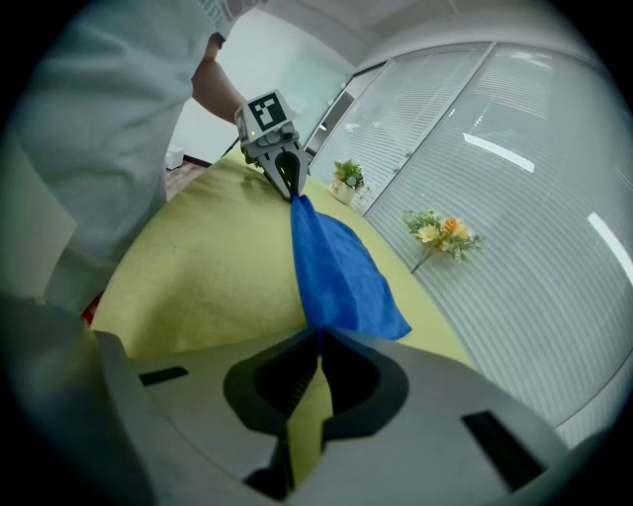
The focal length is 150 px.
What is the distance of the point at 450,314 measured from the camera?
1.122 feet

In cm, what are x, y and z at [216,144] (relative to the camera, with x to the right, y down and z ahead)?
(-151.3, -159.9, 164.4)

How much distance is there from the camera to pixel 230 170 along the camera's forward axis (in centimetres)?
25.7

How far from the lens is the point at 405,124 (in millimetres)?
591

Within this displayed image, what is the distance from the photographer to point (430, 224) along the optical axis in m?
0.396

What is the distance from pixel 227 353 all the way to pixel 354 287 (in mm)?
163

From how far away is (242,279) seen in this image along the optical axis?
0.115 metres

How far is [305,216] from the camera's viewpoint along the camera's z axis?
9.66 inches

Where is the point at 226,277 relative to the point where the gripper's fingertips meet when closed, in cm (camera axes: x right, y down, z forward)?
(-6.7, -3.4, 0.1)

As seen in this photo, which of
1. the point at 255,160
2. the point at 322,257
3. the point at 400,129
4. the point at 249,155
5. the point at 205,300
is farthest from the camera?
the point at 400,129

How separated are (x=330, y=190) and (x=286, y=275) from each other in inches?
23.72

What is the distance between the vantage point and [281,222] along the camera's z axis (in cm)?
21.7

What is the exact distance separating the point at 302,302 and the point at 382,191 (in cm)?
68.9

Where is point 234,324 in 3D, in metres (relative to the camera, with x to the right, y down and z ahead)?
(-0.056, 0.048, 0.086)

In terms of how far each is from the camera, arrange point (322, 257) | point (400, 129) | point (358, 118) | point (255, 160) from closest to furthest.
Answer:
point (322, 257) → point (255, 160) → point (400, 129) → point (358, 118)

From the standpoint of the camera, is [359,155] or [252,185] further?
[359,155]

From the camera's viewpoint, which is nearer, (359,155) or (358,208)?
(358,208)

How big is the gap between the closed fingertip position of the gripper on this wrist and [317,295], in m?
0.039

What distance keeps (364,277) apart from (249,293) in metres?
0.174

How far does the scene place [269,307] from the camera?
0.364 ft

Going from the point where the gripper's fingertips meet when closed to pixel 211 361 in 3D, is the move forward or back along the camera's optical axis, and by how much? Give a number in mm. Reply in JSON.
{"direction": "back", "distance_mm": 59}

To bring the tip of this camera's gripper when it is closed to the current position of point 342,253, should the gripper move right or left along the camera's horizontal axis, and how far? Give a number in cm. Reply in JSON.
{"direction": "right", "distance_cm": 4.6}

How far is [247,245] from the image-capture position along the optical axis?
0.478 ft

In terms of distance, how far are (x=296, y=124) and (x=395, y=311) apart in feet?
8.289

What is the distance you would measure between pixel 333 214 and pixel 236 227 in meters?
0.308

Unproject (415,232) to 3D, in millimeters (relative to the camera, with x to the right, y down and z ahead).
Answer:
(321, -69, 444)

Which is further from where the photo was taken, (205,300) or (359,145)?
(359,145)
